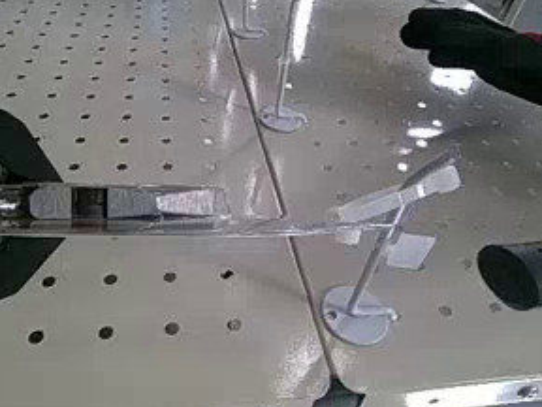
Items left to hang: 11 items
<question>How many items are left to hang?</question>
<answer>11 items</answer>
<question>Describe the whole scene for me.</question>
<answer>The photo shows a pale panel with rows of small holes, split by a dark seam. Thin metal rods stick out from round bases on it, and the nearest one has clear and white plastic pieces at its tip. A clear plastic gripper part reaches in from the left, and dark objects show at the edges.</answer>
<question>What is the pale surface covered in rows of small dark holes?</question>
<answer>It is a pegboard-style panel, like the ones used on store displays.</answer>
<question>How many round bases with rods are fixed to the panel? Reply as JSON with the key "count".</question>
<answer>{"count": 3}</answer>
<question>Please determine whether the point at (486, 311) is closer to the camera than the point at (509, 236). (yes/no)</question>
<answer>yes</answer>
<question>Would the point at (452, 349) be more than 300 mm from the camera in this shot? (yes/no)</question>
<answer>no</answer>
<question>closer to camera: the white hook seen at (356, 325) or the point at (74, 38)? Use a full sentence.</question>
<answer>Out of the white hook seen at (356, 325) and the point at (74, 38), closest to the camera is the white hook seen at (356, 325).</answer>
